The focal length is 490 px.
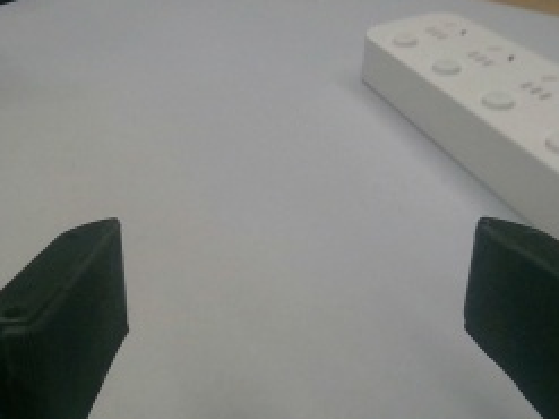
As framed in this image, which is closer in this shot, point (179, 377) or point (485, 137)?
point (179, 377)

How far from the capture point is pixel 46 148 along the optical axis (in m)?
0.295

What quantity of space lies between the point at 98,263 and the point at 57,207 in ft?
0.632

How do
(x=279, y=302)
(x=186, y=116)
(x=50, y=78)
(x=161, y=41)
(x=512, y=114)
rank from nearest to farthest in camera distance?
1. (x=279, y=302)
2. (x=512, y=114)
3. (x=186, y=116)
4. (x=50, y=78)
5. (x=161, y=41)

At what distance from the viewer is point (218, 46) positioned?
0.398 m

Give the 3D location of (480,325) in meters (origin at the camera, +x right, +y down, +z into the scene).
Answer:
(0.038, 0.022, 0.097)

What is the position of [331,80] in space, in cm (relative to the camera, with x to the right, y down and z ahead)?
(3.5, -8.8, 34.0)

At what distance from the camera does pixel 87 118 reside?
32.0cm

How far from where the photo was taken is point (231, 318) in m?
0.194

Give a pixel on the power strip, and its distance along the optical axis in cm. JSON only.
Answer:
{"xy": [546, 125], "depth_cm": 22.6}

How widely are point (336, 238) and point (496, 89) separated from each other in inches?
4.47

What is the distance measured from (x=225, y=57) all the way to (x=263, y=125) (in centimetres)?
10.8

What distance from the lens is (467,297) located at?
0.332 feet

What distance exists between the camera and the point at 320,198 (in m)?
0.246

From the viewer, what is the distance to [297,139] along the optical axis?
11.27 inches

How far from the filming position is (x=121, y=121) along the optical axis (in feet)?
1.034

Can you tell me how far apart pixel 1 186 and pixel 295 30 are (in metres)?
0.261
